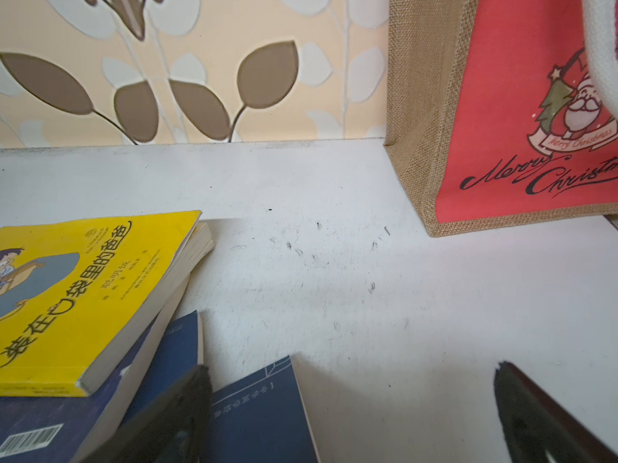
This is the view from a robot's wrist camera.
How far is pixel 97,144 to pixel 403,157 in millimetres? -> Around 529 millimeters.
At what distance from the camera does pixel 97,144 appear in millimetres? -> Around 546 millimeters.
What's the depth of pixel 84,0 in this frame in millimetres? -> Around 409 millimeters.
